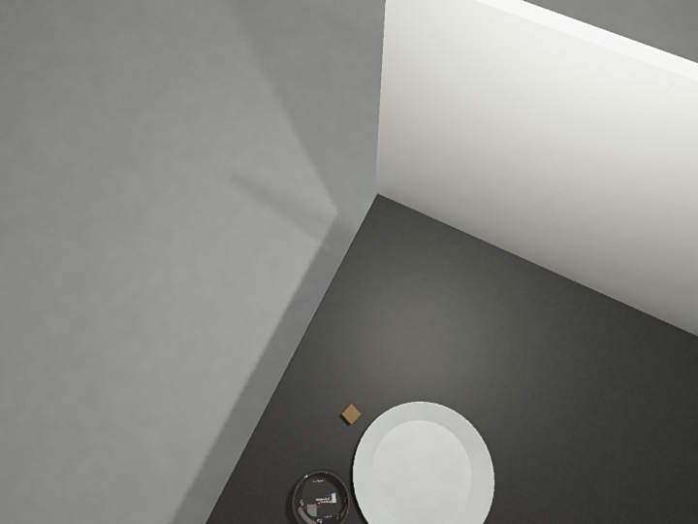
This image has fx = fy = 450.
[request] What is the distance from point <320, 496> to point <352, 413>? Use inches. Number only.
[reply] 6.7
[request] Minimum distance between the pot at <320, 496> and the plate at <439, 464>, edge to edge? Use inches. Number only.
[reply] 0.4
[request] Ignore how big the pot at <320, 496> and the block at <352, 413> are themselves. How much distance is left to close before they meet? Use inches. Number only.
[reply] 3.6
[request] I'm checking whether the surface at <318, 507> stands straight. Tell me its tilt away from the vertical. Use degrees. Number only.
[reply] 90
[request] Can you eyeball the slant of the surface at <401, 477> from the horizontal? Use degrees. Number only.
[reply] 0
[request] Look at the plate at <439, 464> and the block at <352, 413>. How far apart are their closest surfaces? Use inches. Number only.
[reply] 1.1
